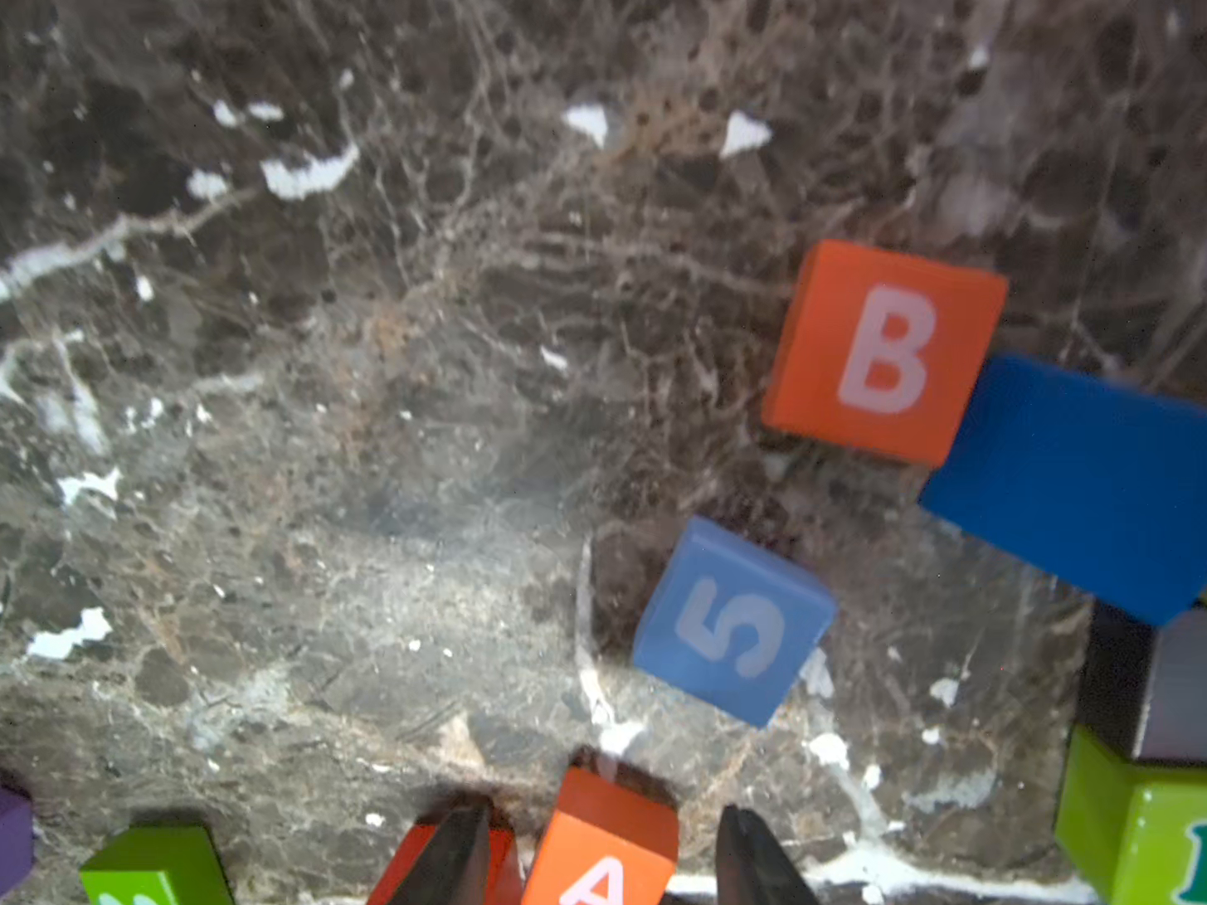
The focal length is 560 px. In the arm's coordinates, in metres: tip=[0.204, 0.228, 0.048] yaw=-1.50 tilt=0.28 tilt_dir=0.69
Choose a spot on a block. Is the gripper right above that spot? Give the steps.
Block: at (601, 868)
Going straight down, the gripper lands at: (629, 695)
Error right in the picture ≈ -0.004 m
Error up in the picture ≈ -0.034 m
Picture right, in the arm's axes = (cos(yaw), sin(yaw)) = (cos(-1.50), sin(-1.50)) = (0.071, -0.997)
Picture up, in the arm's axes = (-sin(yaw), cos(yaw)) = (0.997, 0.071)
Move = error right × picture right + error up × picture up = -0.004 × (0.071, -0.997) + (-0.034) × (0.997, 0.071) = (-0.034, 0.002) m
New position = tip + move = (0.204, 0.228) + (-0.034, 0.002) = (0.170, 0.230) m
Length of the move = √((-0.034)² + 0.002²) = 0.034 m
Lined up (within 0.02 m)? 0.034 ≥ 0.02, so no
